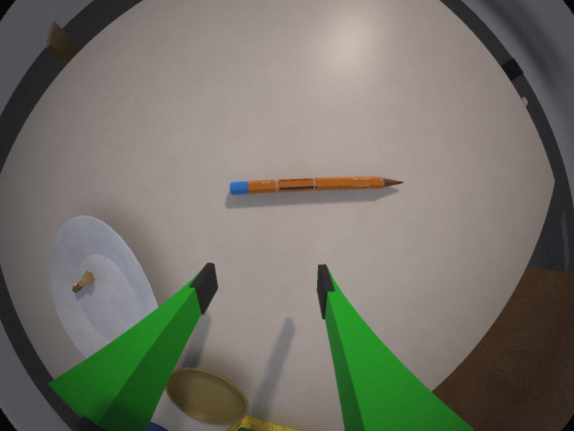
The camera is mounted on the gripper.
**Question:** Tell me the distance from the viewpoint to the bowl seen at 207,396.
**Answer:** 0.155m

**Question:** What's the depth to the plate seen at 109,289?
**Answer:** 0.155m

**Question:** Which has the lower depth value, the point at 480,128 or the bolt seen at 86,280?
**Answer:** The bolt seen at 86,280

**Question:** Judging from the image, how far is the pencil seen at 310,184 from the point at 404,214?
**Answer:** 0.091m

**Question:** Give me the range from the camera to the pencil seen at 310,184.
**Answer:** 0.162m

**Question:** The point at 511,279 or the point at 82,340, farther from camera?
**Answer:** The point at 511,279

